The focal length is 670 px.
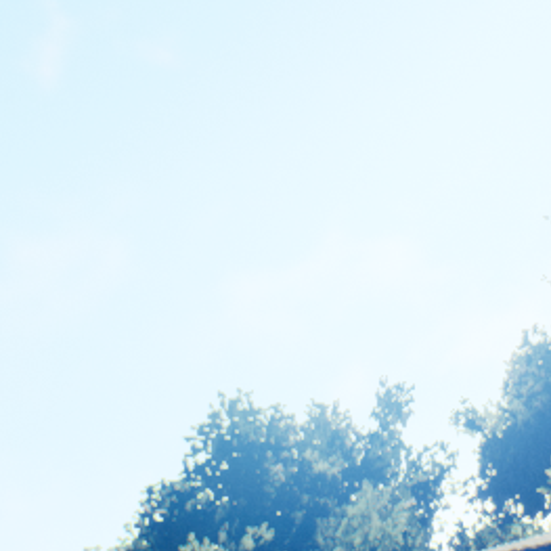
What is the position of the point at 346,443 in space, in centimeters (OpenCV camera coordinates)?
(661, 1328, 5676)

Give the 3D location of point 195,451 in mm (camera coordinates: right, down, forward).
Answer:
(-4766, 12256, 52976)

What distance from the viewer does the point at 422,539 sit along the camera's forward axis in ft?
142

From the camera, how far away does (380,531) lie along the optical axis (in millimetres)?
42987

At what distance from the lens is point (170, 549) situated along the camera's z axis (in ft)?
170

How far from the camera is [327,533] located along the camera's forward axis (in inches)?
1920

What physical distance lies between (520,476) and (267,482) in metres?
41.3

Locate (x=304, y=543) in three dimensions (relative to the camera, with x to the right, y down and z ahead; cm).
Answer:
(280, 1754, 4819)

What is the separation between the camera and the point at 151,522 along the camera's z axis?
169 ft

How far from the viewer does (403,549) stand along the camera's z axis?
4394 cm

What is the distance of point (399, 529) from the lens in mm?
42133

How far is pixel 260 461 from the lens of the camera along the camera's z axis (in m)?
55.2

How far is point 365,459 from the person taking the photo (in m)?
52.6
